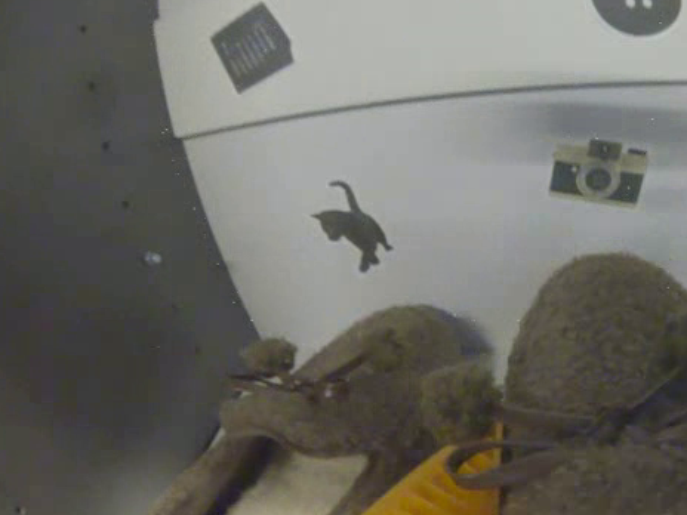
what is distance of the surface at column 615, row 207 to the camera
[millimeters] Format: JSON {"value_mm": 200}
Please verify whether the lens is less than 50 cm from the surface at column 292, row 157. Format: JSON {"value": true}
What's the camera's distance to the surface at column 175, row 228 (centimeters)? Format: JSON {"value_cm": 26}
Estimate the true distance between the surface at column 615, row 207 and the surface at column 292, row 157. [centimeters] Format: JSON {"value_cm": 16}
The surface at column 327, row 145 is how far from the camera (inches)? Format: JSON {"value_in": 9}
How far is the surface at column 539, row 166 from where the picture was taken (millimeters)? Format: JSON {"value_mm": 203}
